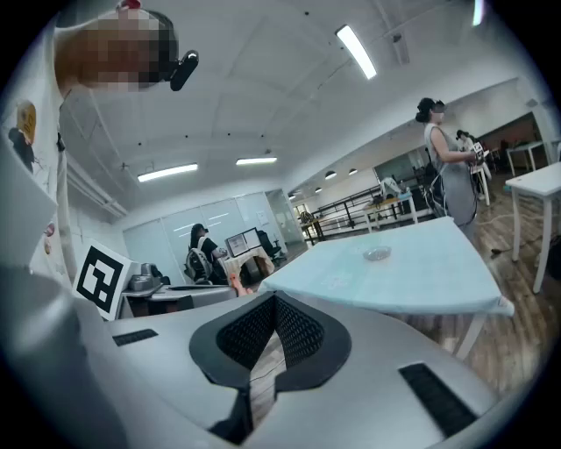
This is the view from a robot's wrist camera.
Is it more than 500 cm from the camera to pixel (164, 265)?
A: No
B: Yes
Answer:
A
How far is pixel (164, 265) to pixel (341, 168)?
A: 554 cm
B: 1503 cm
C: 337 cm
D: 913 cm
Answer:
A
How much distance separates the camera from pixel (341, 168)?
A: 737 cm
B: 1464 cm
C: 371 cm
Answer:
C
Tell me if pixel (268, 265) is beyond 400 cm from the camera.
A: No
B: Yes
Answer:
A
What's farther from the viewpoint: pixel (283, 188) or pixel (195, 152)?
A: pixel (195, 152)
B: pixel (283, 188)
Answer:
B
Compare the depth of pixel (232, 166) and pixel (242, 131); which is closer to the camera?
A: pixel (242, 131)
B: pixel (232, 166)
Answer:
A
